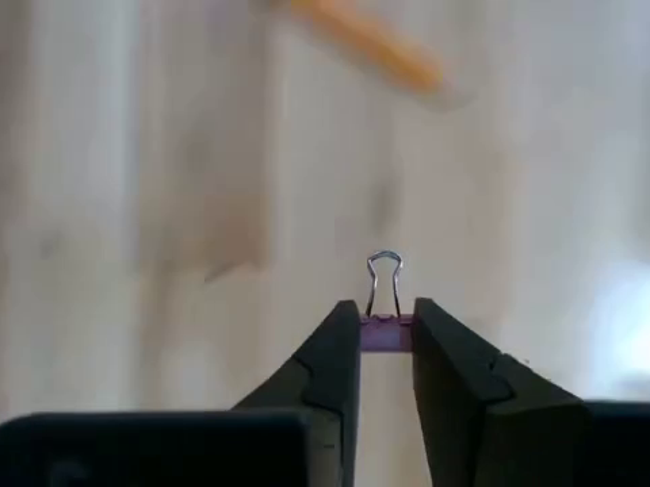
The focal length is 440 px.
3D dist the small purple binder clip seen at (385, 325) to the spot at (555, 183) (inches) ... 4
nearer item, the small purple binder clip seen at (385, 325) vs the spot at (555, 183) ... small purple binder clip seen at (385, 325)
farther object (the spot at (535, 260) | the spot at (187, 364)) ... spot at (535, 260)
